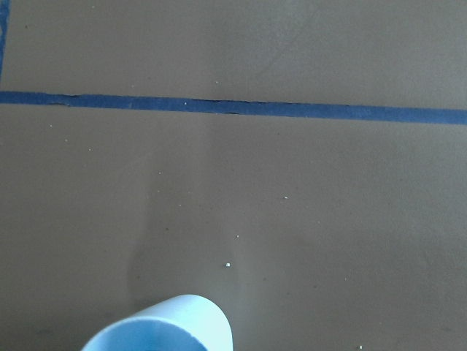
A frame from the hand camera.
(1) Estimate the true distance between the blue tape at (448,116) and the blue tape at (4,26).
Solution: Straight line: 0.338 m.
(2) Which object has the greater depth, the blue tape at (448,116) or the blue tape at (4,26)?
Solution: It would be the blue tape at (4,26).
